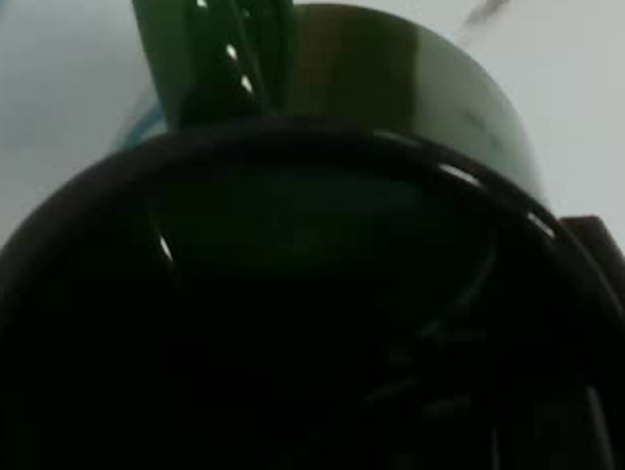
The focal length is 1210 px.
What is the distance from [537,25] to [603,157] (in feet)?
0.146

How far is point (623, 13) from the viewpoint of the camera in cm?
35.7

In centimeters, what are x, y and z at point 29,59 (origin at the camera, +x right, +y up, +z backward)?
(-8.8, 5.5, -38.1)

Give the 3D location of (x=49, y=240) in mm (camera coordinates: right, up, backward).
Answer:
(-31, -1, -146)

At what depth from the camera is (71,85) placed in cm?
37.9

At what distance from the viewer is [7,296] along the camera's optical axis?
149mm

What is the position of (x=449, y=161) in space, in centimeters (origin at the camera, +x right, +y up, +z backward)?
(1.6, 0.9, -14.4)

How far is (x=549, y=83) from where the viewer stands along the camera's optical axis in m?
0.360

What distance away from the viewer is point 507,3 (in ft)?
1.187

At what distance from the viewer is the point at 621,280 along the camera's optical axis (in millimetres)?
167

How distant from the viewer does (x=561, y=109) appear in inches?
14.14

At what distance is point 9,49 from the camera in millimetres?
382

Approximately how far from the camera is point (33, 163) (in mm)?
380
